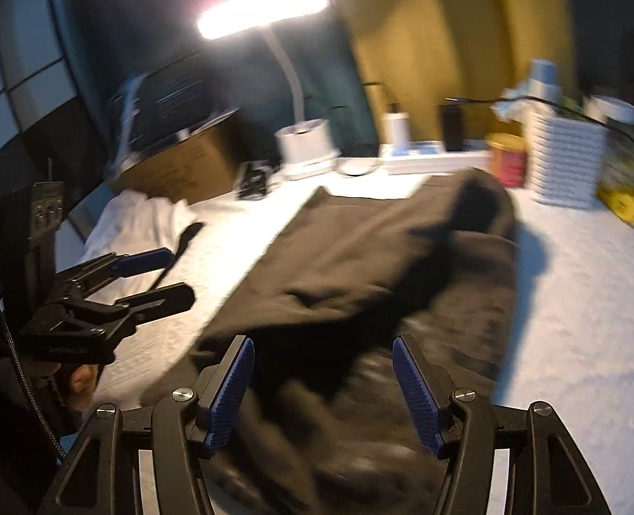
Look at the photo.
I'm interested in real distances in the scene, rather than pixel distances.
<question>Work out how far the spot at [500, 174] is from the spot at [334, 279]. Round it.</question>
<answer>27 cm</answer>
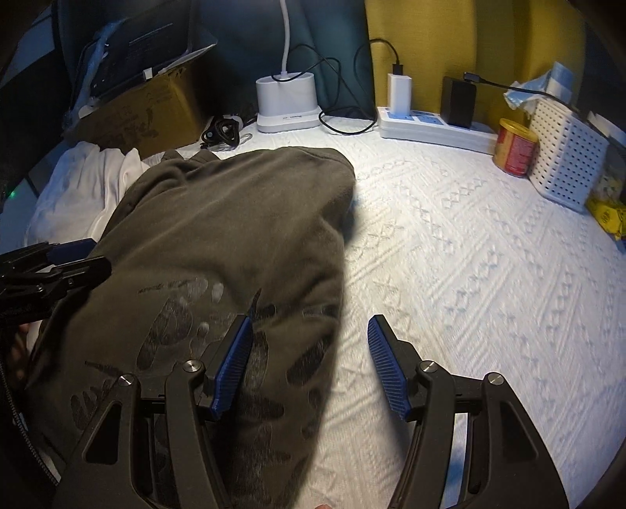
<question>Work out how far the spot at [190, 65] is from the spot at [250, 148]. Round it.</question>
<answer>20 cm</answer>
